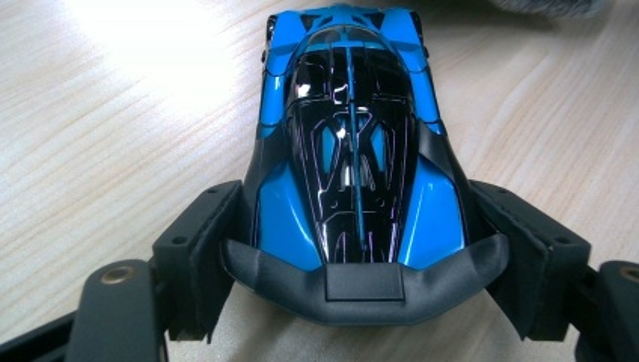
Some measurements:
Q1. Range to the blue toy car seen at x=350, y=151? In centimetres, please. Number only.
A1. 9.4

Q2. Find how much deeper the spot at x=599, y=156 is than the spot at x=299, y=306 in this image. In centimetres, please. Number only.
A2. 5.6

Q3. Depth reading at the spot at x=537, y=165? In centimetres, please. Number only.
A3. 12.6

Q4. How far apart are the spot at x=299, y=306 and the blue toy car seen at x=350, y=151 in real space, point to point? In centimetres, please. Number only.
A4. 4.5

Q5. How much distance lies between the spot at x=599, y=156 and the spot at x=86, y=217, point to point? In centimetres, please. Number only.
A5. 19.7

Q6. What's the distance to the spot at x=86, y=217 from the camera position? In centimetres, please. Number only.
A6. 12.0

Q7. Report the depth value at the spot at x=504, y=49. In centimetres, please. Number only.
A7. 16.4

